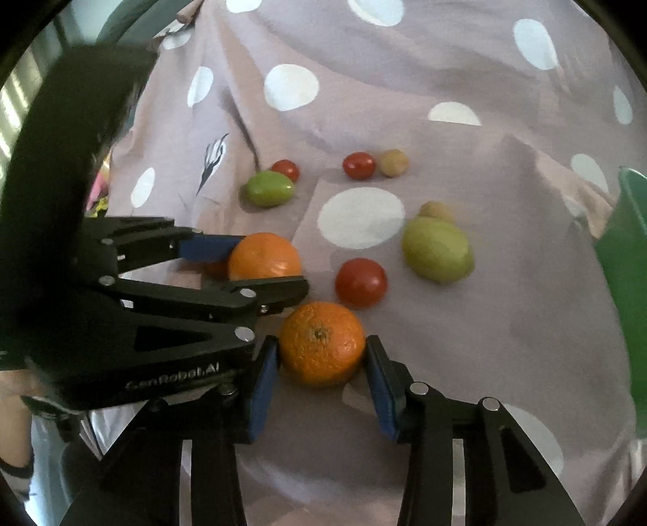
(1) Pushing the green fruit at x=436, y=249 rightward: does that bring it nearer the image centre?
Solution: no
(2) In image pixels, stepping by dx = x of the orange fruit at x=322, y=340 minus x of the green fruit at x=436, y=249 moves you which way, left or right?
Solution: left
